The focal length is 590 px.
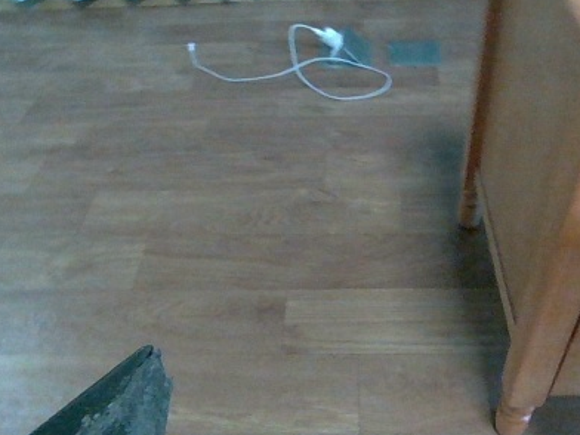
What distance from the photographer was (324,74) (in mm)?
1381

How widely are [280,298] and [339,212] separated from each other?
20.9 cm

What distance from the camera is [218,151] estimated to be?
3.883 ft

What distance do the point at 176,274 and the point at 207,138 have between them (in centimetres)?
37.3

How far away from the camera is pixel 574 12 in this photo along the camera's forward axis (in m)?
0.34

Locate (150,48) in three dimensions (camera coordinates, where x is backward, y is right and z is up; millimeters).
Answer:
(-1552, -349, 425)

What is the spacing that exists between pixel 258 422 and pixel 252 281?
9.48 inches

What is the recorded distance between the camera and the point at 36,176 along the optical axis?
117.4 cm

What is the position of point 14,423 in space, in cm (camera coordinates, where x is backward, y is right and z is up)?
(-77.4, -35.3, -26.6)

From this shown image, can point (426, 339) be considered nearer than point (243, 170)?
Yes

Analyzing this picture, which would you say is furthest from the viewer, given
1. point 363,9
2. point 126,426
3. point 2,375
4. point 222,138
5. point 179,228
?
point 363,9

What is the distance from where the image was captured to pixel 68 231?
1047mm

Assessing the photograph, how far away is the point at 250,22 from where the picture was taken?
63.91 inches

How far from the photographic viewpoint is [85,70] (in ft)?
4.88

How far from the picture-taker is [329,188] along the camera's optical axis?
1.06 meters

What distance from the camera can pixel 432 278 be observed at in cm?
87.7

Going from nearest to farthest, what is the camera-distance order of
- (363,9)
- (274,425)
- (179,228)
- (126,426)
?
(126,426)
(274,425)
(179,228)
(363,9)

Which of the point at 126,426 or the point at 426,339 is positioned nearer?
the point at 126,426

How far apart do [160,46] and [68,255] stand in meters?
0.74

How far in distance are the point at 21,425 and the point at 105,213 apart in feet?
1.33

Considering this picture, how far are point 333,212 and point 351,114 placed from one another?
12.22 inches

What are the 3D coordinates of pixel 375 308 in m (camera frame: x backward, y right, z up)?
(-0.847, 0.124, -0.133)

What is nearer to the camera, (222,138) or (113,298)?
(113,298)
